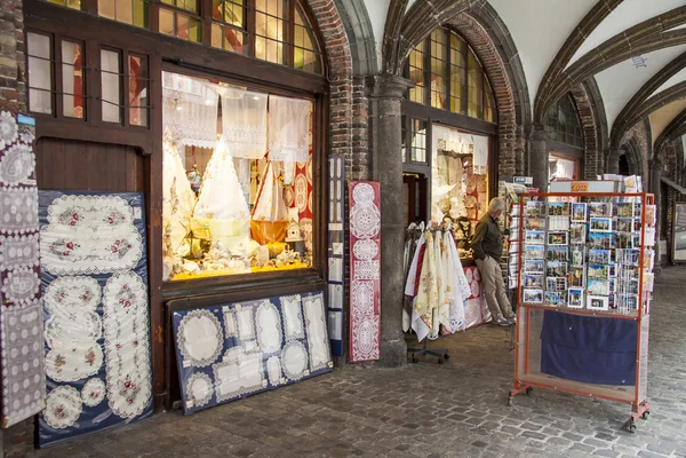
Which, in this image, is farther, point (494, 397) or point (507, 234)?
point (507, 234)

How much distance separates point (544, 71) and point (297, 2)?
5507mm

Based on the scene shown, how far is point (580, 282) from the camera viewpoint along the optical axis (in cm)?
535

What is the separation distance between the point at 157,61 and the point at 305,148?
2.16 m

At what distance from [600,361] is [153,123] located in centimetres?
457

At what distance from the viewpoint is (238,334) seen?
19.2ft

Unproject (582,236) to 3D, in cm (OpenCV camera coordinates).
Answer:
(214, 7, 532)

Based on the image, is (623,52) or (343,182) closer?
(343,182)

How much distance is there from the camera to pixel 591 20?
9.43m

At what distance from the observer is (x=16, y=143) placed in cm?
407

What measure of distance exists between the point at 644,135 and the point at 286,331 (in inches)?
598

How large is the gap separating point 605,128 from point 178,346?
12091 mm

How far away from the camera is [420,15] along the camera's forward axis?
7.06m

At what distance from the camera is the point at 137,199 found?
5.18 meters

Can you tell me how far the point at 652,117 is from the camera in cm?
1756

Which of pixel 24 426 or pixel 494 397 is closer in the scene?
pixel 24 426

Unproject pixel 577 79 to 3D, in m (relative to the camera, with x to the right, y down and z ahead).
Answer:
(4.13, -2.62, 10.48)

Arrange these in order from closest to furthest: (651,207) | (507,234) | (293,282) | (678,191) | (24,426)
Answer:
1. (24,426)
2. (651,207)
3. (293,282)
4. (507,234)
5. (678,191)

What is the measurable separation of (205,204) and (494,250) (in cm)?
480

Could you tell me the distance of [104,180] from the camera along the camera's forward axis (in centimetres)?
502

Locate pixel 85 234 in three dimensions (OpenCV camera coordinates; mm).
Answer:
(-2077, 41, 4805)

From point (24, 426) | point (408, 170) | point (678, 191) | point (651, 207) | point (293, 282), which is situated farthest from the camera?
point (678, 191)

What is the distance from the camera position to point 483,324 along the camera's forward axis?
942 cm
